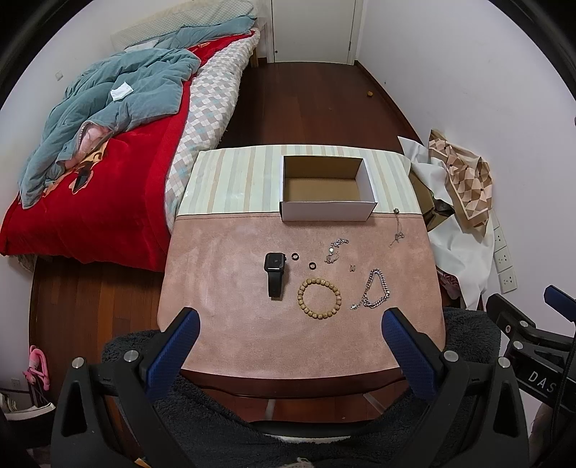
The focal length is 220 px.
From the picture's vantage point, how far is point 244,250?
42.6cm

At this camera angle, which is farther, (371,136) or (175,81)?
(371,136)

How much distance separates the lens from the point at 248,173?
0.506 meters

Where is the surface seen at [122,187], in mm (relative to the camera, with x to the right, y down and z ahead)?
(-425, -146, 430)

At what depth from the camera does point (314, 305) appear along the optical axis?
1.256 ft

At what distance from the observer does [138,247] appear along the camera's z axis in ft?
1.739

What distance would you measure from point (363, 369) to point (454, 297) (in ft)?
2.483

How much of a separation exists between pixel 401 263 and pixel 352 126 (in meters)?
1.198

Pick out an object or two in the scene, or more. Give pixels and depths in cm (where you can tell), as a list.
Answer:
- red blanket [119,202]: 42.8 cm
- thin necklace [399,232]
- open white box [326,211]: 42.0 cm
- black watch [274,272]: 36.1 cm
- pink mat [234,324]: 36.8 cm
- small charm bracelet [335,249]

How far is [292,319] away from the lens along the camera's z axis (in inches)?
14.68

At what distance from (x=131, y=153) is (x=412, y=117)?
1572mm

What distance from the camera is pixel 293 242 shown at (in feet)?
1.420

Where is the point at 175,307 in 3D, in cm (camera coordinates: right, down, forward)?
(-22.1, 12.2, 37.6)

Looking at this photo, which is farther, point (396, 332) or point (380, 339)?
point (380, 339)

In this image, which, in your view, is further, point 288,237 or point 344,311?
point 288,237

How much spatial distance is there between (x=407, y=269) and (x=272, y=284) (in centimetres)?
27.7

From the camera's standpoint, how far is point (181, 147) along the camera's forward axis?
0.506 meters

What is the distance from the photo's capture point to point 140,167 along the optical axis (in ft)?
1.470
